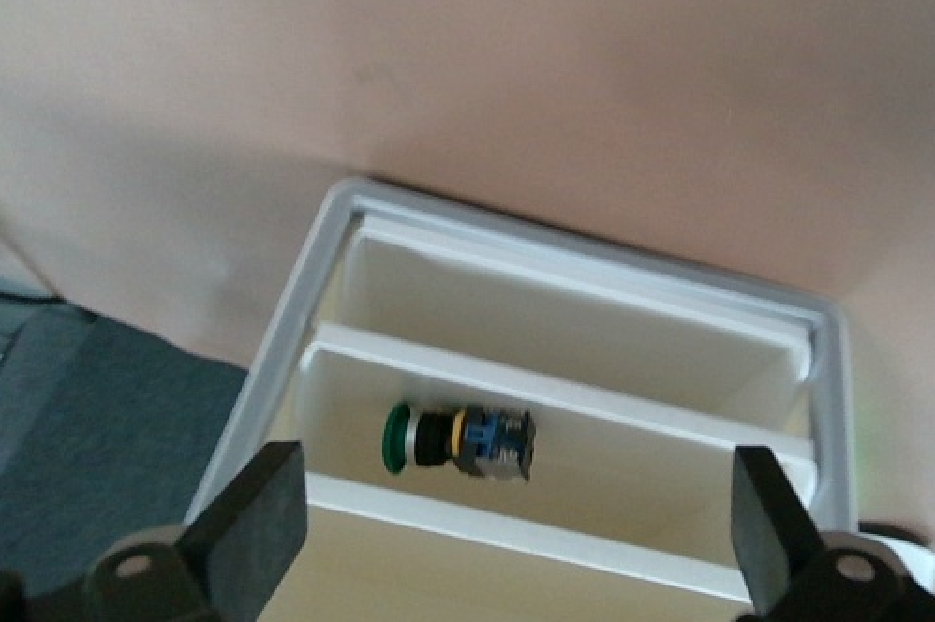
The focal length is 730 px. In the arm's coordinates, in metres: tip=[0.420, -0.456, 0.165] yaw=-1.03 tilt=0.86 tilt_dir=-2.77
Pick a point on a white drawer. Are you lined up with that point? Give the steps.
White drawer: at (521, 371)
Going straight down, the gripper lands at: (622, 4)
Offset right in the picture ≈ -0.031 m
Offset up in the picture ≈ -0.156 m
Picture right, in the arm's axes = (cos(yaw), sin(yaw)) = (cos(-1.03), sin(-1.03)) = (0.515, -0.857)
Picture up, in the arm's axes = (-sin(yaw), cos(yaw)) = (0.857, 0.515)
Move = offset right · picture right + offset up · picture up = -0.031 · (0.515, -0.857) + (-0.156) · (0.857, 0.515) = (-0.150, -0.054) m
Target = tip + move = (0.420, -0.456) + (-0.150, -0.054) = (0.270, -0.510) m
Length of the move = √((-0.150)² + (-0.054)²) = 0.159 m
Lined up (within 0.02 m)? 0.159 ≥ 0.02, so no
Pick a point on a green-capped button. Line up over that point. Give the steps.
Green-capped button: at (460, 439)
Going straight down, the gripper lands at: (622, 4)
Offset right in the picture ≈ -0.062 m
Offset up in the picture ≈ -0.204 m
Picture right, in the arm's axes = (cos(yaw), sin(yaw)) = (cos(-1.03), sin(-1.03)) = (0.515, -0.857)
Picture up, in the arm's axes = (-sin(yaw), cos(yaw)) = (0.857, 0.515)
Move = offset right · picture right + offset up · picture up = -0.062 · (0.515, -0.857) + (-0.204) · (0.857, 0.515) = (-0.207, -0.052) m
Target = tip + move = (0.420, -0.456) + (-0.207, -0.052) = (0.213, -0.508) m
Length of the move = √((-0.207)² + (-0.052)²) = 0.213 m
Lined up already (within 0.02 m)? 0.213 ≥ 0.02, so no
